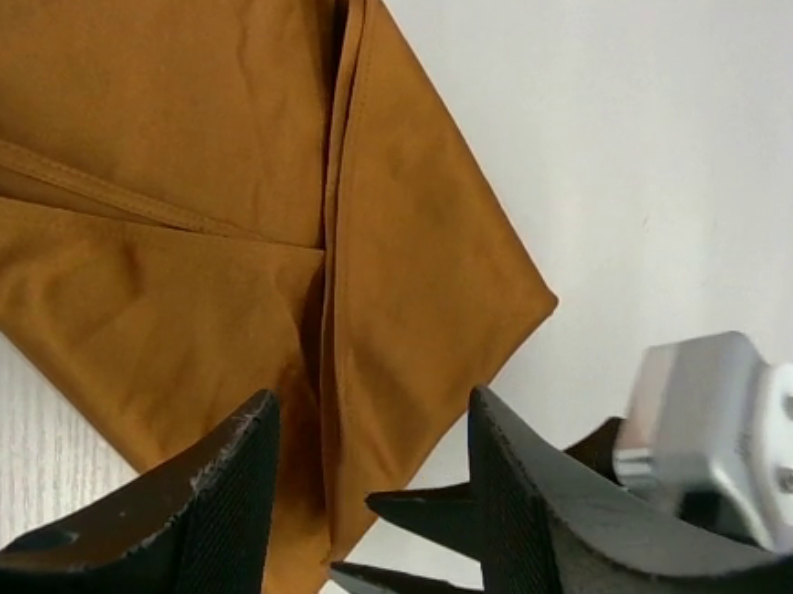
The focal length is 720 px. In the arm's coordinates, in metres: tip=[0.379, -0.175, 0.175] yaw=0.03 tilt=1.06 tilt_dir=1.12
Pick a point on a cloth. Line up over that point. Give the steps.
Cloth: at (150, 110)
Spot straight below the gripper: (109, 358)
Error right in the picture ≈ 0.017 m
Error up in the picture ≈ 0.098 m
Picture right, in the arm's axes = (cos(yaw), sin(yaw)) = (cos(0.03), sin(0.03)) = (1.000, 0.030)
Picture up, in the arm's axes = (-sin(yaw), cos(yaw)) = (-0.030, 1.000)
Move = error right · picture right + error up · picture up = 0.017 · (1.000, 0.030) + 0.098 · (-0.030, 1.000) = (0.014, 0.099) m
Target = tip + move = (0.379, -0.175) + (0.014, 0.099) = (0.393, -0.076) m
Distance to move = √(0.014² + 0.099²) = 0.100 m
Lined up already (within 0.02 m)? 0.100 ≥ 0.02, so no
